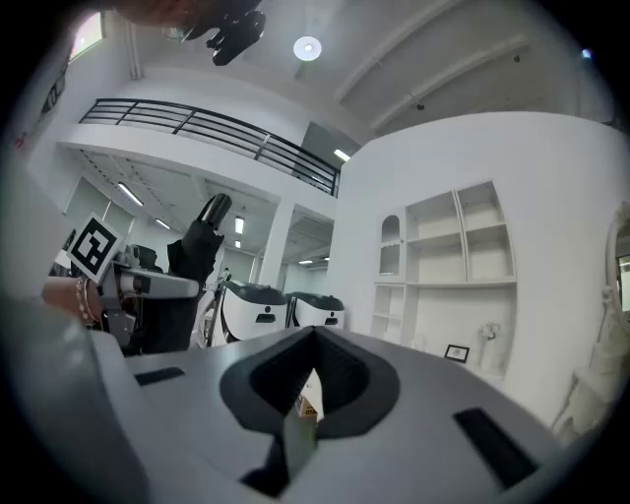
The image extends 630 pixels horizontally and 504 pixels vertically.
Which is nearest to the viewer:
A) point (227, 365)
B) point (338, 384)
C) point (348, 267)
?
point (227, 365)

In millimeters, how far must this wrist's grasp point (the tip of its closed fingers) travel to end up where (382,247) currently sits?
1265

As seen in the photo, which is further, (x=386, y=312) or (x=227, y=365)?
(x=386, y=312)

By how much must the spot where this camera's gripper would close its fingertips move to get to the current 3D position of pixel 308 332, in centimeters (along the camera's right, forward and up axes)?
(0.1, -1.0, -0.3)

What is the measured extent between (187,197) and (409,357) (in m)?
4.017

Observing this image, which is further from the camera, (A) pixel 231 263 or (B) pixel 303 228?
(A) pixel 231 263

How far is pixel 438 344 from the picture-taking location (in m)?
0.794

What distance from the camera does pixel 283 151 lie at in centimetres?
255.9

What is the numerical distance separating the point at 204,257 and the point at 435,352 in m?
1.402

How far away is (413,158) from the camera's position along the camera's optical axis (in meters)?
1.363

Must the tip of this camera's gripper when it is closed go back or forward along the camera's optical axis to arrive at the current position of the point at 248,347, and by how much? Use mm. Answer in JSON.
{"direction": "back", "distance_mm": 35}

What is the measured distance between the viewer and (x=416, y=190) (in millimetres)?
1283

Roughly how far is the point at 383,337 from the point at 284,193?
2.271 meters

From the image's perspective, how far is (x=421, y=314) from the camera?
0.987 metres

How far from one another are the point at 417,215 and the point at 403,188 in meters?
0.477

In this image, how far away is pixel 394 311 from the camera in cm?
121.2

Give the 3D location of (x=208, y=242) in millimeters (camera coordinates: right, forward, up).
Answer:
(-175, 207, 16)

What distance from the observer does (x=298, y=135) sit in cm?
288.4

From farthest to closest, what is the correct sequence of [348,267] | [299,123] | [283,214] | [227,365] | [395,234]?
[299,123], [283,214], [348,267], [395,234], [227,365]

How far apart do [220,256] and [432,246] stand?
7314 millimetres

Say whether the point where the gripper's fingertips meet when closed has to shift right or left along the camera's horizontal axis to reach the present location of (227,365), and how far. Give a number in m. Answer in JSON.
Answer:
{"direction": "left", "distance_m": 0.035}

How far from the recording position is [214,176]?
1745 millimetres

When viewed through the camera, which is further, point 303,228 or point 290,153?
point 303,228

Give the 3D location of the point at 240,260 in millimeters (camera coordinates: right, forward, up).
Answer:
(-3612, 6532, -357)

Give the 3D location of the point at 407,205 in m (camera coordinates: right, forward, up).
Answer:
(0.757, 1.103, 0.401)

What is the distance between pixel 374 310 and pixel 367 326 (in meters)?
0.402

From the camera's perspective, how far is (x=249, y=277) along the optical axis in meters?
6.635
